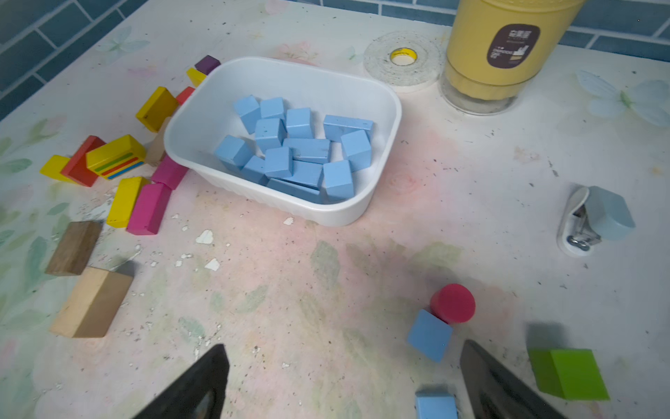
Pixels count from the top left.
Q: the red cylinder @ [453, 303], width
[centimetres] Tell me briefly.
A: Around 3.5 cm, I'd say.
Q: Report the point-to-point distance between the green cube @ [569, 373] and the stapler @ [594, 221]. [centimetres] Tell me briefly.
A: Somewhere around 12.4 cm.
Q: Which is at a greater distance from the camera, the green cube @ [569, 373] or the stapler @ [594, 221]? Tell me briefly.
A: the stapler
